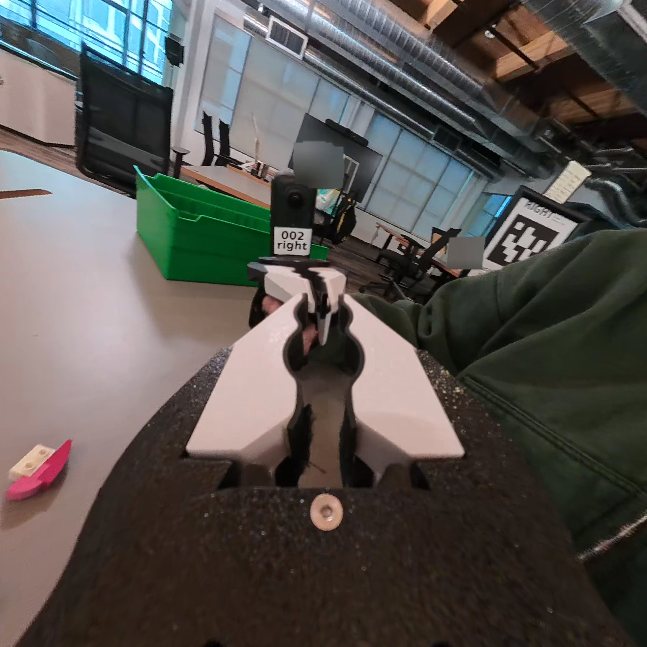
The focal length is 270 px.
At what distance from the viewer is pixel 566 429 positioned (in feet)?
0.644

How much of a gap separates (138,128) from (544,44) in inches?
178.41

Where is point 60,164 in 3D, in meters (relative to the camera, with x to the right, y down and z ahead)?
(-2.653, -1.603, 2.739)

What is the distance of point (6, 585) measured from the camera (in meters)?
0.118

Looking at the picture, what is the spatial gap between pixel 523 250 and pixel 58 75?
4.765 m

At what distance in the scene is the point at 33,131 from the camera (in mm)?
3003

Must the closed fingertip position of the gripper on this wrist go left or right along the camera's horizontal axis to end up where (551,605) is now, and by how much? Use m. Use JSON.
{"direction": "right", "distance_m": 0.033}

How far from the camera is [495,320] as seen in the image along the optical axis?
31.6 cm

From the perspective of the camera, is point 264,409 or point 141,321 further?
point 141,321

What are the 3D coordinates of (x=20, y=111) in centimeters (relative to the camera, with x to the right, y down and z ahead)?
(-325.4, -227.8, 291.1)

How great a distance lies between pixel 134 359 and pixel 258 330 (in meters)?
0.207

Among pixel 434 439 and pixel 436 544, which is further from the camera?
pixel 434 439

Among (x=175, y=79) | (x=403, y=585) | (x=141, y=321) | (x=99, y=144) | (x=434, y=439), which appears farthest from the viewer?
(x=175, y=79)

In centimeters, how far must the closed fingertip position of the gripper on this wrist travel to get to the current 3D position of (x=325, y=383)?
20.3

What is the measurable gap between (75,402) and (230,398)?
19.4cm

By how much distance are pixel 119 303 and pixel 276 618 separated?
1.152ft

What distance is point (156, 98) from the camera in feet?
5.121

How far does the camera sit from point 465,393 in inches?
3.10

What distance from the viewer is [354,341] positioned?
0.100 meters

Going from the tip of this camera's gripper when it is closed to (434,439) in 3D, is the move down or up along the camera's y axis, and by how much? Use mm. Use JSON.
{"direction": "down", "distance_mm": 44}

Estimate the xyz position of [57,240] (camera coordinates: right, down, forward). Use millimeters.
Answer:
(-350, -109, 356)

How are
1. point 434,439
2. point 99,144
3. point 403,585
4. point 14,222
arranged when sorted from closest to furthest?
point 403,585 < point 434,439 < point 14,222 < point 99,144

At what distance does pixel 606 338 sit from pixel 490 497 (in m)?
0.250

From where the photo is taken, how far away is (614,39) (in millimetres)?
2039

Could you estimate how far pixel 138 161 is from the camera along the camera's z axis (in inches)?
69.60

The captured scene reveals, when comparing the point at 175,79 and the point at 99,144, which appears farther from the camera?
the point at 175,79

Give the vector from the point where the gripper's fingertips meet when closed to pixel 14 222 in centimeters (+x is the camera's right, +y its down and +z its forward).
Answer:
(-40.0, -11.6, 20.0)
